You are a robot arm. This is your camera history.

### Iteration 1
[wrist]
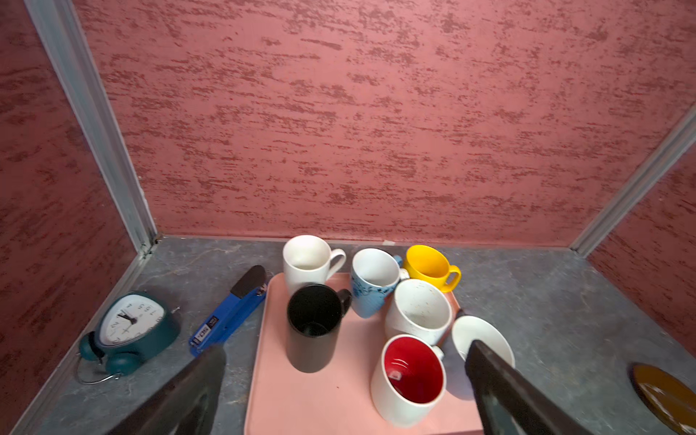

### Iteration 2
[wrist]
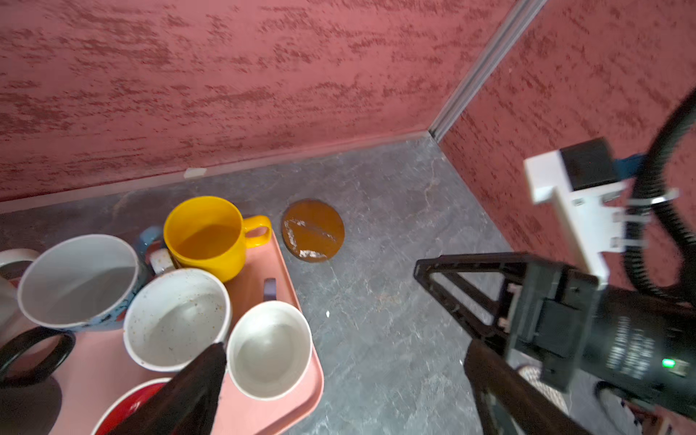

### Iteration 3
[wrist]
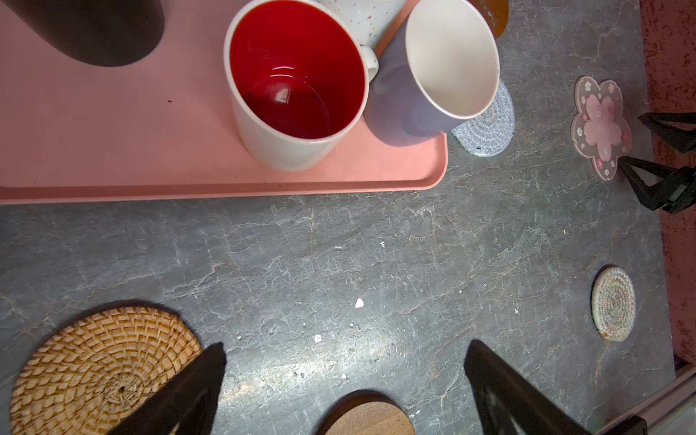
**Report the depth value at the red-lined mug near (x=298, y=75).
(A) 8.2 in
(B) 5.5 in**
(A) 8.2 in

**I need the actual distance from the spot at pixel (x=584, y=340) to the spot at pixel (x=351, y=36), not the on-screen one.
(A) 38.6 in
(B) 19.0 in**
(B) 19.0 in

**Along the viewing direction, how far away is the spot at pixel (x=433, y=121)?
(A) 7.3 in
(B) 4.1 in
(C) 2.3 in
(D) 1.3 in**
(A) 7.3 in

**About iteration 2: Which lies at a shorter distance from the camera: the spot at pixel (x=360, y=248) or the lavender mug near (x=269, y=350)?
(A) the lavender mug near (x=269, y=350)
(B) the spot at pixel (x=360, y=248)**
(A) the lavender mug near (x=269, y=350)

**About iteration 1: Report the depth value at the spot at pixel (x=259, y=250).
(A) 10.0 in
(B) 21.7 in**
(B) 21.7 in

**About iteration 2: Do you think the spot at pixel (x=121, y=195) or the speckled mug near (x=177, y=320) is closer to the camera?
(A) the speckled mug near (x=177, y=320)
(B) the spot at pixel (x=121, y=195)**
(A) the speckled mug near (x=177, y=320)

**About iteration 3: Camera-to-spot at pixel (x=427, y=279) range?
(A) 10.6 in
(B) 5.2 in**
(A) 10.6 in

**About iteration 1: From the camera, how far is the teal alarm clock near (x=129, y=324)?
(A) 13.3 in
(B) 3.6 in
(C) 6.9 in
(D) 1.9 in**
(A) 13.3 in

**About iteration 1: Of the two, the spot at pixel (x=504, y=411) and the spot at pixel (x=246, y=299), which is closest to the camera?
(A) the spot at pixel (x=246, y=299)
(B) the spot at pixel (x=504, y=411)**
(B) the spot at pixel (x=504, y=411)

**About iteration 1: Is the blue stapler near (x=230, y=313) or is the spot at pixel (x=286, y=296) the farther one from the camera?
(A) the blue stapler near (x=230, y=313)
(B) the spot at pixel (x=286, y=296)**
(B) the spot at pixel (x=286, y=296)

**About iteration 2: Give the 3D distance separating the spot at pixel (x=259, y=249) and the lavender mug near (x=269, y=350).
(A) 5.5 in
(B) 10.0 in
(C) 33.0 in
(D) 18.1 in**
(A) 5.5 in

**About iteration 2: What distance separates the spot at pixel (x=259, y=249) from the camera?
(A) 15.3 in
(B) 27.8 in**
(A) 15.3 in

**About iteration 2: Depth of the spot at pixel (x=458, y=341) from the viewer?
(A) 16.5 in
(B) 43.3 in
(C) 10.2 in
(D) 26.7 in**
(A) 16.5 in

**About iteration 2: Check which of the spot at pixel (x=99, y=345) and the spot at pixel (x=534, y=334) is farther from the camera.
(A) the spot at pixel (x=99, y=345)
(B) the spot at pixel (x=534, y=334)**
(A) the spot at pixel (x=99, y=345)

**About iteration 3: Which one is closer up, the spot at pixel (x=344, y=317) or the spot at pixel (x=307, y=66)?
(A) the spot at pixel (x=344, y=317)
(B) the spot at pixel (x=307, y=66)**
(B) the spot at pixel (x=307, y=66)

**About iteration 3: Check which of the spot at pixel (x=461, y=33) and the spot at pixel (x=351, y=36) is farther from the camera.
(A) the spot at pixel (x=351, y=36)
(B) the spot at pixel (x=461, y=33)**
(B) the spot at pixel (x=461, y=33)

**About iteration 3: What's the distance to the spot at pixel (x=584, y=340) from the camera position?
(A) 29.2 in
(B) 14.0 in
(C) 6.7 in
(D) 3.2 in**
(B) 14.0 in

